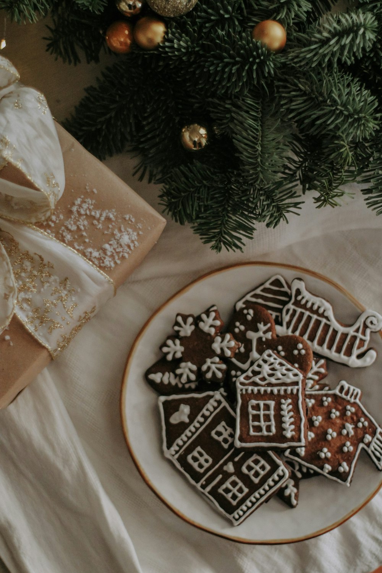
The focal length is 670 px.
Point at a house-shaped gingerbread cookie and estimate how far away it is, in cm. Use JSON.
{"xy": [217, 455], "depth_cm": 49.3}
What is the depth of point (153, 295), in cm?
52.5
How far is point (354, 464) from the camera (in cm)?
49.4
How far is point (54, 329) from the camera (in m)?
0.442
